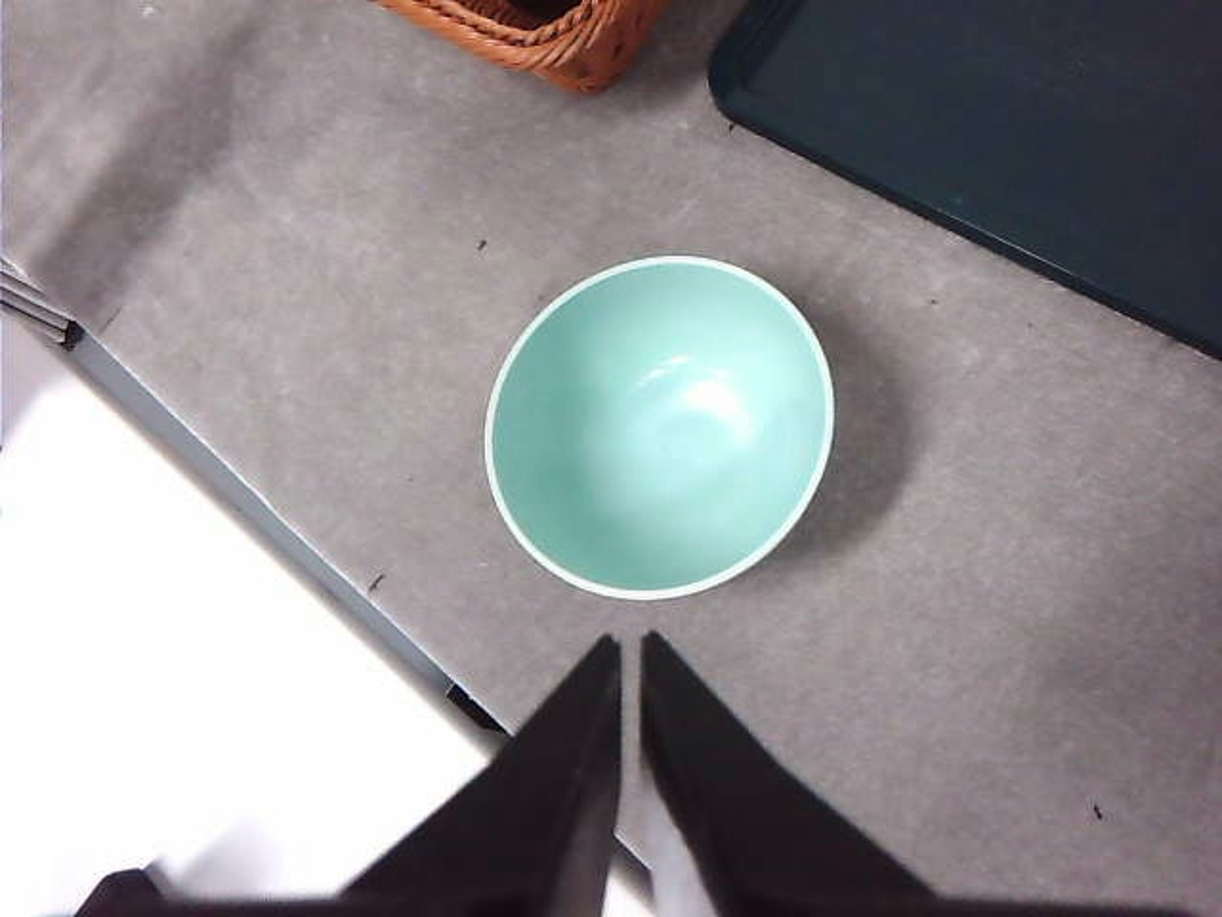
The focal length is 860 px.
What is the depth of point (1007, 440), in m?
0.30
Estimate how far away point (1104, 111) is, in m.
0.32
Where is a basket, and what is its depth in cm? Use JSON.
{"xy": [579, 48], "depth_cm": 33.5}
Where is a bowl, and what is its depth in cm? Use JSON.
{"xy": [659, 425], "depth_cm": 34.5}
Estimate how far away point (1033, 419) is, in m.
0.30
